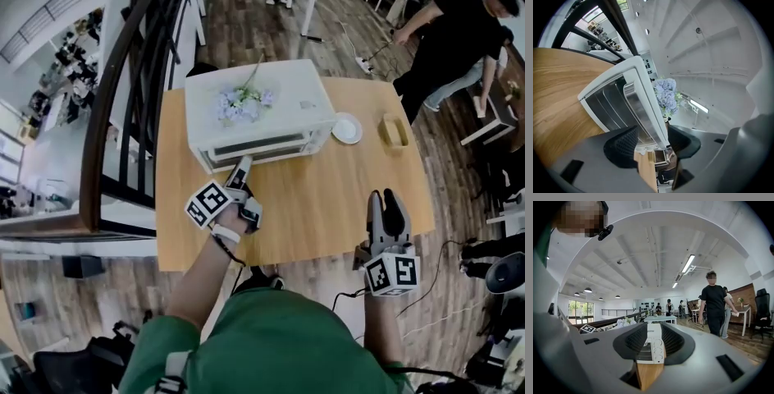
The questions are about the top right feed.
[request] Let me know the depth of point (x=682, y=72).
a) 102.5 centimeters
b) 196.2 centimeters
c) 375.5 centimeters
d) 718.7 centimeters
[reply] c
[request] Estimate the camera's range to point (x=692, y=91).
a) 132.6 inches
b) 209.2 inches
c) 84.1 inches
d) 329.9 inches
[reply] a
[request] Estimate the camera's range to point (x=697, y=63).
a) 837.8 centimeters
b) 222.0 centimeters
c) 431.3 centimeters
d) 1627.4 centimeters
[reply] b
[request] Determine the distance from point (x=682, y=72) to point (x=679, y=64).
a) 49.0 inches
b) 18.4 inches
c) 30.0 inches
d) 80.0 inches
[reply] c
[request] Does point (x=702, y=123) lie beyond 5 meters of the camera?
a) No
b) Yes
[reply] a
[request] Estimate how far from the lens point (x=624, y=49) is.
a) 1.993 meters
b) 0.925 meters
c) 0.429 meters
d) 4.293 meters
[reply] d
